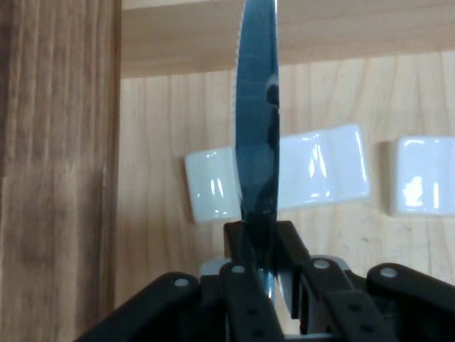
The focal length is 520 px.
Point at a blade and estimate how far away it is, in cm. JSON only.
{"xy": [258, 107], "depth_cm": 16.9}
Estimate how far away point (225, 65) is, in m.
0.341
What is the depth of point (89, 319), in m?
0.227
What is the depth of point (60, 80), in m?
0.247
